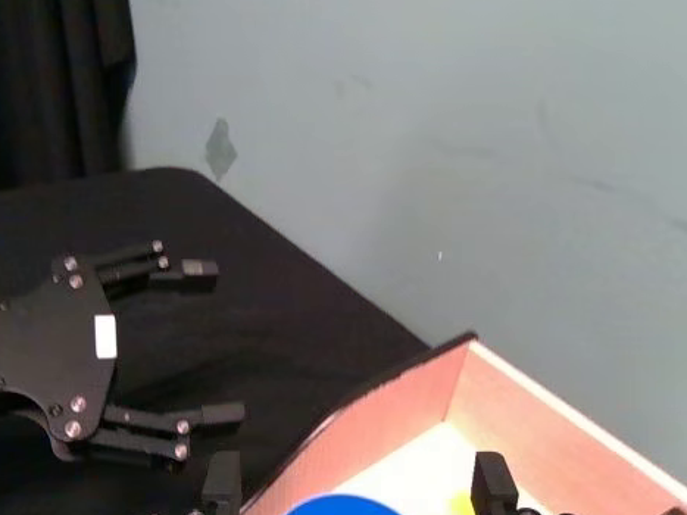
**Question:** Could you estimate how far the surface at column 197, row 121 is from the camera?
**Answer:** It's about 28.0 inches away.

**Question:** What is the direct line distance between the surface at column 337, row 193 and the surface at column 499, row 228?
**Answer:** They're about 7.0 inches apart.

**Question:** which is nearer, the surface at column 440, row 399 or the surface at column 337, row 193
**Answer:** Looks like the surface at column 440, row 399.

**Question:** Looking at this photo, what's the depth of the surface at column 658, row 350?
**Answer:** Maybe 13.8 inches.

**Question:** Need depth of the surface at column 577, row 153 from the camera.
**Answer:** 14.2 inches or so.

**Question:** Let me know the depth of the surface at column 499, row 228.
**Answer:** 16.4 inches or so.

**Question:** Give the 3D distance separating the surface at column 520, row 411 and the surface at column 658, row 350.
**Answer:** The distance is about 5.7 inches.

